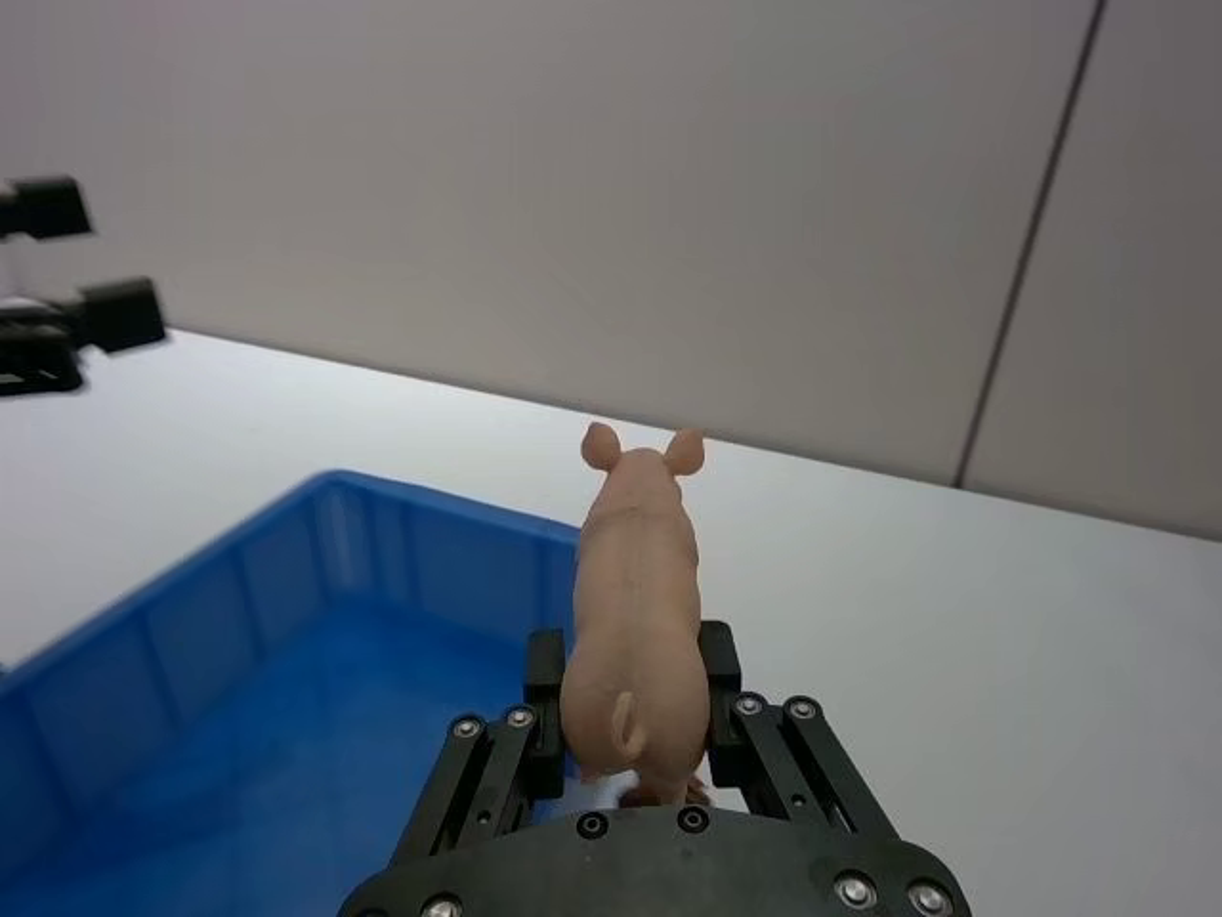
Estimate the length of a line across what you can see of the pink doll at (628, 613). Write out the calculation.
True size ≈ 2.5 cm
Edge pixels: (575, 613), (699, 613)
Size in pixels = 699 − 575 = 124 px
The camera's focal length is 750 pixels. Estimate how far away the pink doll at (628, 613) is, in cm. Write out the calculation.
Depth = focal length × true size / size in pixels = 750 × 2.5 / 124 = 15.1 cm
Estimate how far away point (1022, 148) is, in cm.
43.4
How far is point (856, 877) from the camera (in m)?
0.10
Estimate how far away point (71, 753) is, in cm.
27.1
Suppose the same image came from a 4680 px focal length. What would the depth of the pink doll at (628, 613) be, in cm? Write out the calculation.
Depth = focal length × true size / size in pixels = 4680 × 2.5 / 124 = 94.4 cm
